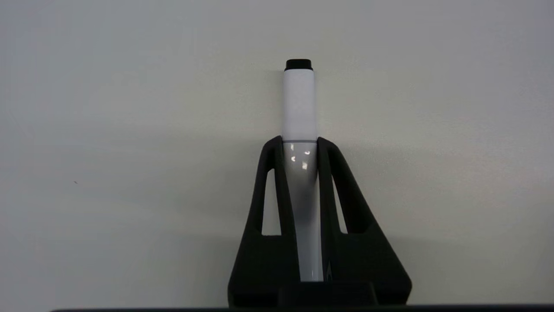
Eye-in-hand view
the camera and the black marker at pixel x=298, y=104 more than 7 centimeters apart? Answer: yep
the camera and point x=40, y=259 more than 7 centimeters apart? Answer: yep
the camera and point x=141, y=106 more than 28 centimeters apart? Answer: nope
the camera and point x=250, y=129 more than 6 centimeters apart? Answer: yep
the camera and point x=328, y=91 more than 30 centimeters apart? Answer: nope
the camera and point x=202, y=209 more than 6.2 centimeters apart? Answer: yep
